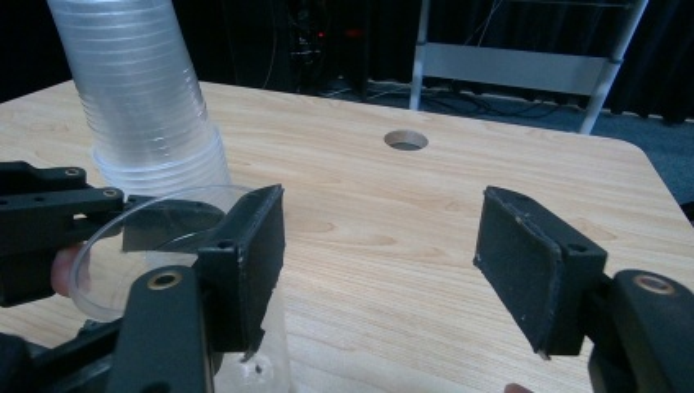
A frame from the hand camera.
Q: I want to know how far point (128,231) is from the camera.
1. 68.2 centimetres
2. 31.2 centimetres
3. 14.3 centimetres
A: 3
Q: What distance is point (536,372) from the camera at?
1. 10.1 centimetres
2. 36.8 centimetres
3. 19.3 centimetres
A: 3
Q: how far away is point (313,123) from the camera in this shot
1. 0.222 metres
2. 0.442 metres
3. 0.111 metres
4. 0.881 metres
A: 2
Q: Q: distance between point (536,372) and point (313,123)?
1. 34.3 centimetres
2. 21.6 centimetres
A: 1
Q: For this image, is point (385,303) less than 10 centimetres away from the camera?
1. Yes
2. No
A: 2
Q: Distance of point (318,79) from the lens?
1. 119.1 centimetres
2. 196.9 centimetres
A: 2
